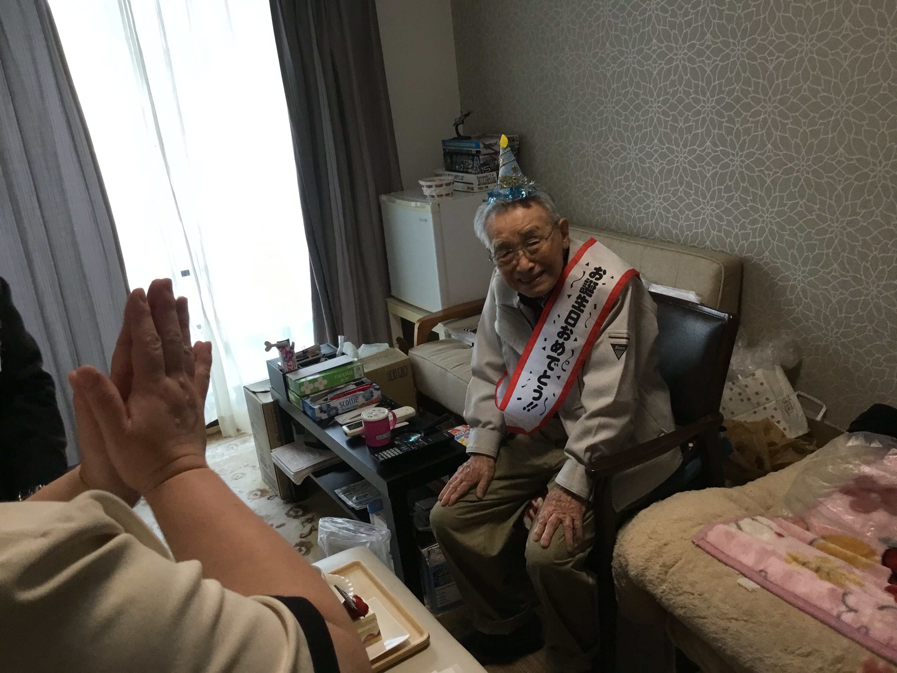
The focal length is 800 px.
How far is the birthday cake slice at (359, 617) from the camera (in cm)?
136.8
